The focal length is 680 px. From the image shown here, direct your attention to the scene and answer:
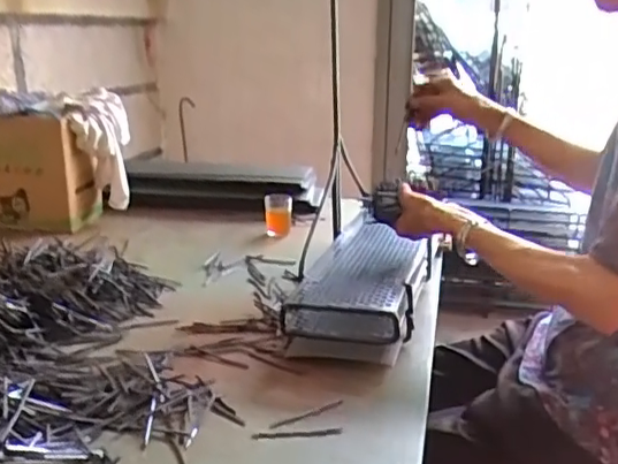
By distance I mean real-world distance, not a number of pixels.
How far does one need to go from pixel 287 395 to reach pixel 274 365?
0.300ft

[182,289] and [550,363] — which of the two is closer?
[550,363]

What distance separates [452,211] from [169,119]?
1657 mm

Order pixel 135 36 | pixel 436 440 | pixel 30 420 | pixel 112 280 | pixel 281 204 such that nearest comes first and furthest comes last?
1. pixel 30 420
2. pixel 436 440
3. pixel 112 280
4. pixel 281 204
5. pixel 135 36

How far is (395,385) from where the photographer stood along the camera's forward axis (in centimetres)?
82.4

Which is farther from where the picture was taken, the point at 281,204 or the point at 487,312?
the point at 487,312

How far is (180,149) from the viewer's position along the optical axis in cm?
246.7

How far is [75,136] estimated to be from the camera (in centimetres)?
145.7

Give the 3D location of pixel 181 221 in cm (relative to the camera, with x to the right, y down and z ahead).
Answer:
(-28.6, -2.3, 150.6)

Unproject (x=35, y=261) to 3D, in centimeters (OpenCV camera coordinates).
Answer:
(-41.6, 4.5, 101.7)

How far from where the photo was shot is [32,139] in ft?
4.53

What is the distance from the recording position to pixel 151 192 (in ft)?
5.20

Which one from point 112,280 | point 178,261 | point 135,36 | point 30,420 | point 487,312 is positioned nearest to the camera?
point 30,420

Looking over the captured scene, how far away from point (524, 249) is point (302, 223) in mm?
674

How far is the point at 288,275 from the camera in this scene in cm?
119.3

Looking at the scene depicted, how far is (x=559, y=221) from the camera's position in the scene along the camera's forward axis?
98.34 inches

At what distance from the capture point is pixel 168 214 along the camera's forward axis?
1.54 meters

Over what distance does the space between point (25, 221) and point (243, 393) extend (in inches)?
36.55

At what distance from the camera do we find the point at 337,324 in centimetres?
85.2

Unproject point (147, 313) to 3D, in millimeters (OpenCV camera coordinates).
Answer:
(-251, 128, 1048)

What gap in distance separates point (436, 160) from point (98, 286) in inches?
79.34

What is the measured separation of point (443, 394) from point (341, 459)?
1.593ft

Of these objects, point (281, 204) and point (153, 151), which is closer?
point (281, 204)
